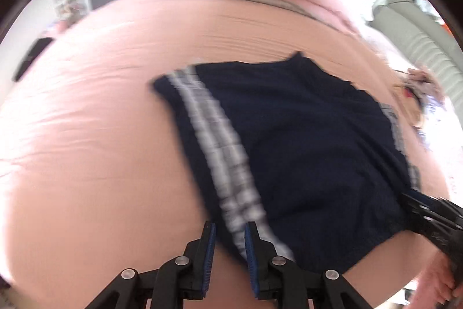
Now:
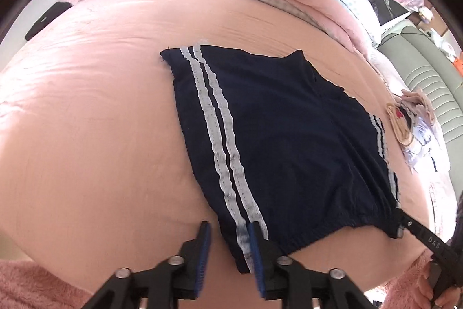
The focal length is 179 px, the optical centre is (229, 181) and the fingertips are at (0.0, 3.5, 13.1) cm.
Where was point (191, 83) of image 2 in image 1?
[187, 118]
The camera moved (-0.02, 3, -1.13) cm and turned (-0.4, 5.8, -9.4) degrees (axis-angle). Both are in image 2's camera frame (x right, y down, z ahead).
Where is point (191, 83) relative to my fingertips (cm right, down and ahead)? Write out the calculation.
In image 1: (187, 118)
Lens distortion: too large to triangulate
Depth by eye ≈ 17.0 cm
Right of the camera ≈ -4.1 cm
Down from the camera ≈ -10.6 cm
Offset = (right, down, depth) - fingertips = (-4.1, -10.6, 17.0) - (0.0, 3.5, 13.1) = (-4.1, -14.1, 3.9) cm
Between the fingers? no
